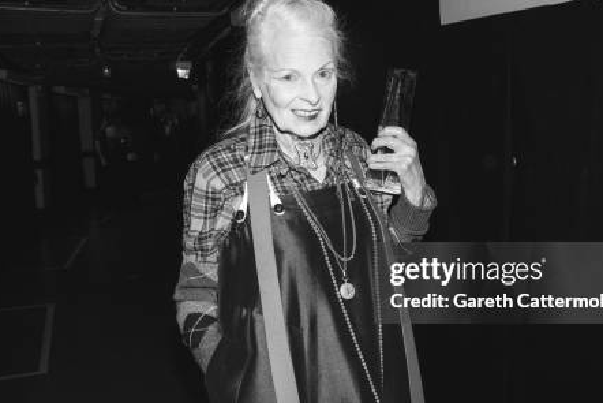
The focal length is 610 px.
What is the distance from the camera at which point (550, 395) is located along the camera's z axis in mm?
2422

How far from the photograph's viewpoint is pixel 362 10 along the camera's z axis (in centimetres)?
311

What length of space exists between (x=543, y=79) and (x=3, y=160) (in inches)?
317

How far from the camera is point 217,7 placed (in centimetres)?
565

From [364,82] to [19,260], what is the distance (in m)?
7.16

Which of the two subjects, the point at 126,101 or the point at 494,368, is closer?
the point at 494,368

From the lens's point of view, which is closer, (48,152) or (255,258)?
(255,258)

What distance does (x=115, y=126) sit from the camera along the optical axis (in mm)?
16939

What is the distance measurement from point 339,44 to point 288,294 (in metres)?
0.57

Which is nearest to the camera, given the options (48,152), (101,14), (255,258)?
(255,258)

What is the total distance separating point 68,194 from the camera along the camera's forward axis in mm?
14287

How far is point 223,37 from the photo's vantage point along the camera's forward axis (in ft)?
23.3

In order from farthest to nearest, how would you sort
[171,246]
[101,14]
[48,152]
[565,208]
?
[48,152], [171,246], [101,14], [565,208]

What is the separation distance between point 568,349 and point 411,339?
1.30 m

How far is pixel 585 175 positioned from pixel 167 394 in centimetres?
301

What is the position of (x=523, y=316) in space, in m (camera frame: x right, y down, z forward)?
(0.91, 0.47, 2.51)

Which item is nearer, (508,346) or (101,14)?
(508,346)

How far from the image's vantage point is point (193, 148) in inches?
682

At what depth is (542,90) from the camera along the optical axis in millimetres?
2368

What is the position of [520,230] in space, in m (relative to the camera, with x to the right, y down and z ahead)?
(0.90, 0.12, 2.50)

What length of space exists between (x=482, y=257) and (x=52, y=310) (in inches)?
190

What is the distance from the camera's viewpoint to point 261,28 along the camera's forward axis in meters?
1.30

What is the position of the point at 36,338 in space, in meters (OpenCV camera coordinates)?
(-2.31, 1.19, 5.30)
